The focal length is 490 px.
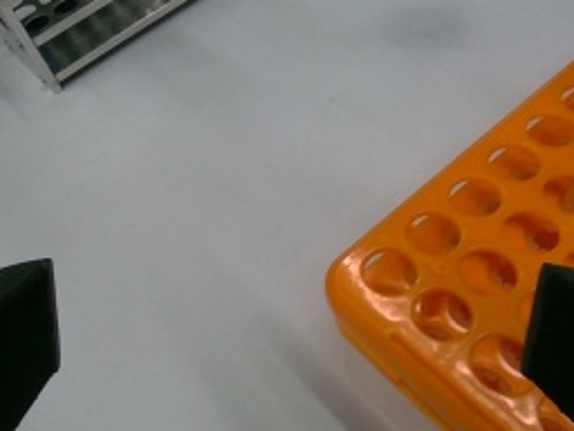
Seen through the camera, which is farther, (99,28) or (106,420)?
(99,28)

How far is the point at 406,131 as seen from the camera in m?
0.276

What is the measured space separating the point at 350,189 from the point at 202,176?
84 millimetres

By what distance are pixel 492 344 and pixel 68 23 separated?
1.062 feet

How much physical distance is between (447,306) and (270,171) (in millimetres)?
136

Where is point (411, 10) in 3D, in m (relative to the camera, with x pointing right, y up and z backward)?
(0.082, 0.138, -0.343)

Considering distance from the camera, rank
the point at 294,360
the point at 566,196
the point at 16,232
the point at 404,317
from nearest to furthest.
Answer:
1. the point at 404,317
2. the point at 566,196
3. the point at 294,360
4. the point at 16,232

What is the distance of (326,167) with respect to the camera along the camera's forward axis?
0.883 feet

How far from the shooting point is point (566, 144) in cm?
20.0

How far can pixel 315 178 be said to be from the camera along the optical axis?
0.870 ft

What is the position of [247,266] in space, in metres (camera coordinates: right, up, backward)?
(-0.020, -0.025, -0.238)

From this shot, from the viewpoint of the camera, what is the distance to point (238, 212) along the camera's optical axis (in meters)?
0.259

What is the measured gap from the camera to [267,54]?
0.337m

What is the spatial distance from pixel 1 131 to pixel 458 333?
326 mm

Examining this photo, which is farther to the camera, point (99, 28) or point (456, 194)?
point (99, 28)

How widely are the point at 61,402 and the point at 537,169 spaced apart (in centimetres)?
22.0

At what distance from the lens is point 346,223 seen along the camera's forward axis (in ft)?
0.804

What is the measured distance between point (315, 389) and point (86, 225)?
0.520 ft

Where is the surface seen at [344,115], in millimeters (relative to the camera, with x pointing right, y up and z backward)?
(32, 58, -291)

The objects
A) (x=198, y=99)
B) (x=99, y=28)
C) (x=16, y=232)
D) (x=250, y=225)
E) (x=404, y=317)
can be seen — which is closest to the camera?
(x=404, y=317)

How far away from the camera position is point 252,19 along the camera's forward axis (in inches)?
14.41

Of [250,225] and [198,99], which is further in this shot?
[198,99]

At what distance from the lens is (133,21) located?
1.192 ft
